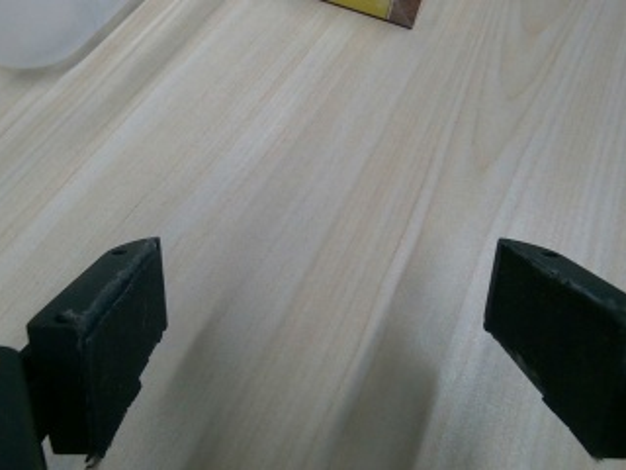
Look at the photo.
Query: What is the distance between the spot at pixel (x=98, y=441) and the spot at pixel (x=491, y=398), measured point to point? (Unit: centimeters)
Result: They're about 10.1 centimeters apart.
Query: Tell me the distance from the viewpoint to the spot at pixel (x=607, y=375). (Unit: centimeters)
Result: 6.8 centimeters, roughly.
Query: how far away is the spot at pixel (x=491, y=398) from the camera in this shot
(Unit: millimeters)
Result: It's 120 millimeters away.
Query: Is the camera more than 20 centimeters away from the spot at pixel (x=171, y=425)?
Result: No.
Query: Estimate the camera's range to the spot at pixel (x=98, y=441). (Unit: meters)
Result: It's roughly 0.065 meters from the lens.
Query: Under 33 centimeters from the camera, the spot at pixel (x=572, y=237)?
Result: Yes.
